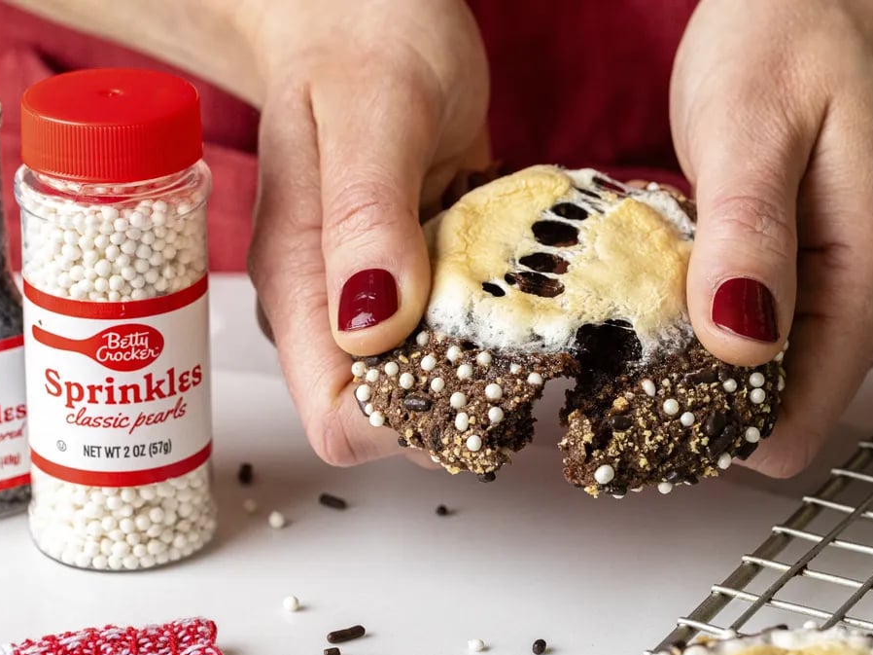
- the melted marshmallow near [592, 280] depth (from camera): 470 millimetres.
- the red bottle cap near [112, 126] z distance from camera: 461 millimetres.
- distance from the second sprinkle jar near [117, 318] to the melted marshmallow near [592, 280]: 102 millimetres.
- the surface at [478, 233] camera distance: 485 millimetres.
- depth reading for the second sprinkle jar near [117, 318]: 475 millimetres.
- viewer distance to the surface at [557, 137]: 658 millimetres.
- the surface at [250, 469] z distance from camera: 543 millimetres.
